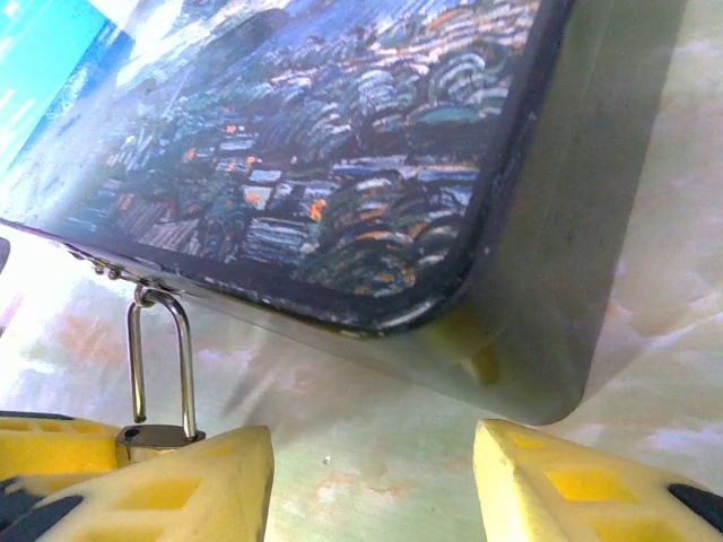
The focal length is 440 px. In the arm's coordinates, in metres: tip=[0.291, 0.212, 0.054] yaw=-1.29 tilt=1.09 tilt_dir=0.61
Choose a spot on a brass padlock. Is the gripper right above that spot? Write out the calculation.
Brass padlock: at (139, 440)
Spot straight below the gripper: (454, 468)
Error right in the picture: about -0.108 m
Error up in the picture: about 0.016 m
Picture right, in the arm's axes = (cos(yaw), sin(yaw)) = (cos(-1.29), sin(-1.29)) = (0.277, -0.961)
Picture up, in the arm's axes = (-sin(yaw), cos(yaw)) = (0.961, 0.277)
Move = error right * picture right + error up * picture up = -0.108 * (0.277, -0.961) + 0.016 * (0.961, 0.277) = (-0.015, 0.108) m
Goal = tip + move = (0.291, 0.212) + (-0.015, 0.108) = (0.276, 0.320) m
Distance to move = sqrt((-0.015)^2 + 0.108^2) = 0.109 m
Lined up (within 0.02 m)? 0.109 >= 0.02, so no
